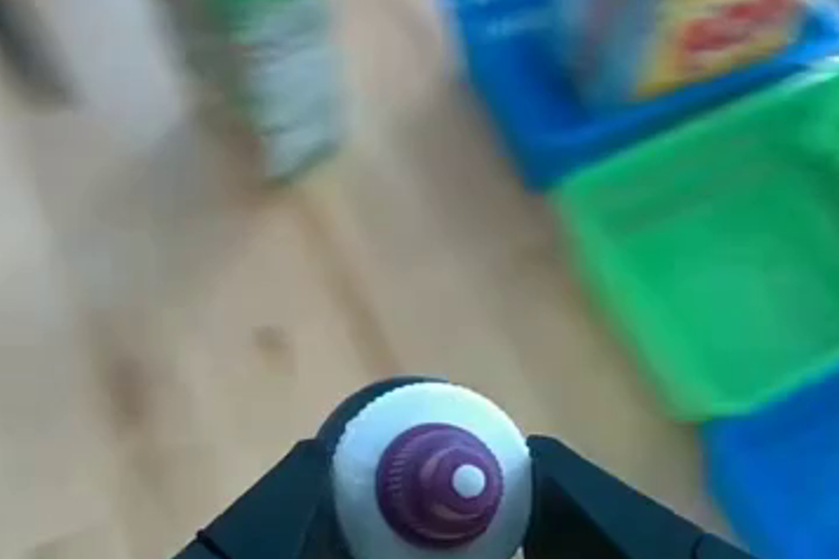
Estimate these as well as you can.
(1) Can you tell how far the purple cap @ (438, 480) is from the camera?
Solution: 9.0 cm
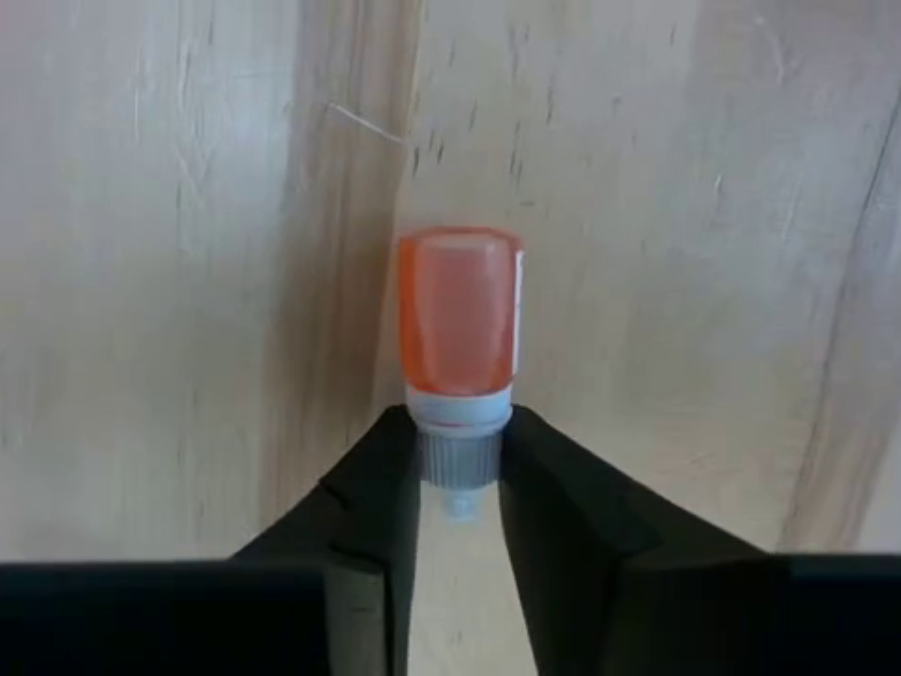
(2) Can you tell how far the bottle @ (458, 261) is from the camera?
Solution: 9.3 cm
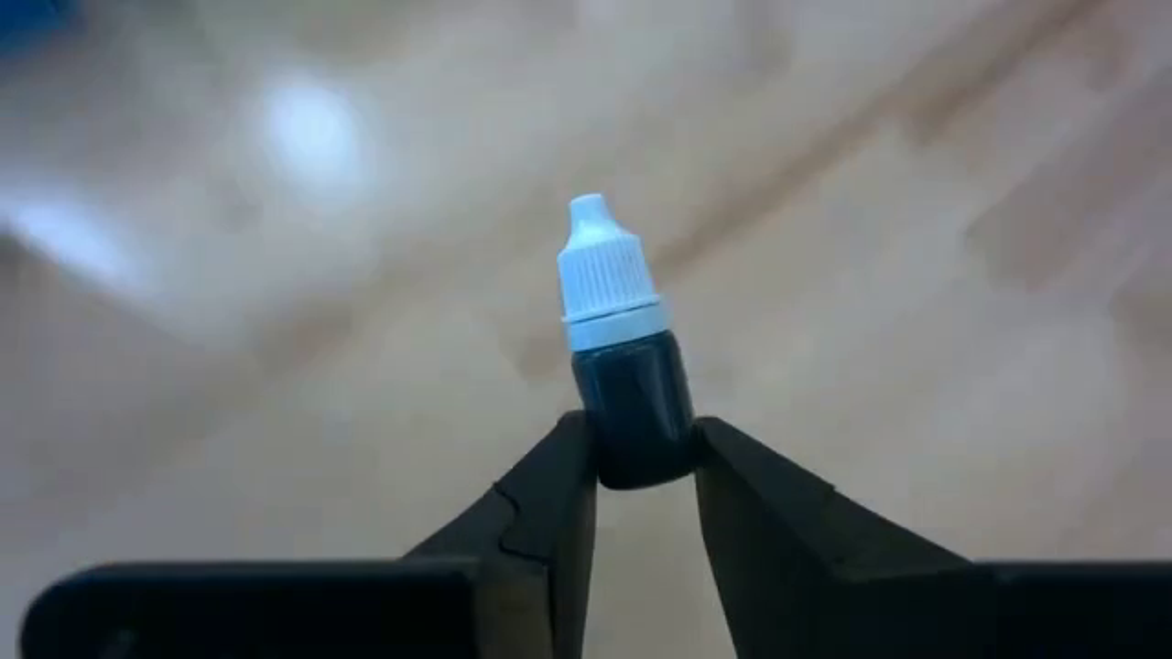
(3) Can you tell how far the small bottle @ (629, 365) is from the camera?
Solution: 9.3 cm
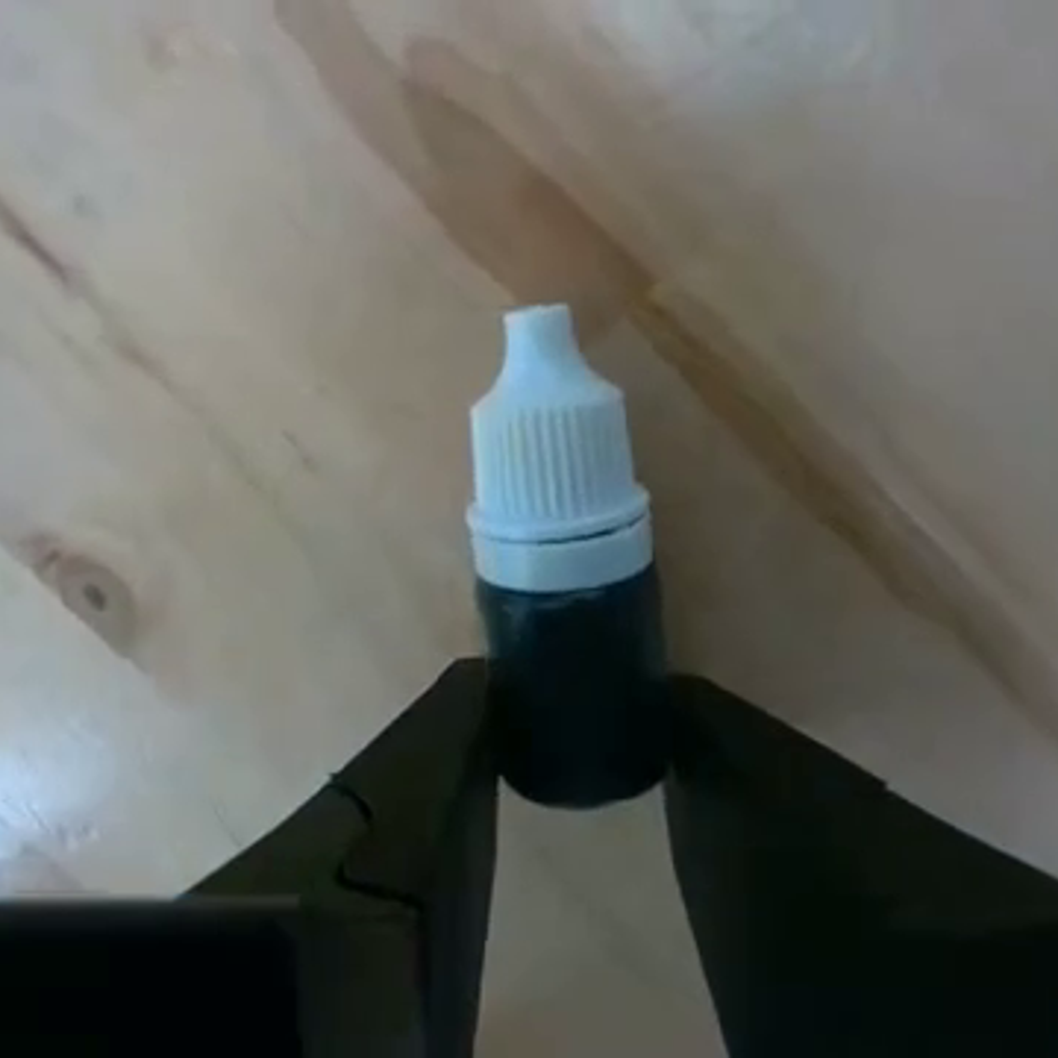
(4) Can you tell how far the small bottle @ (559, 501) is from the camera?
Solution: 8.5 cm
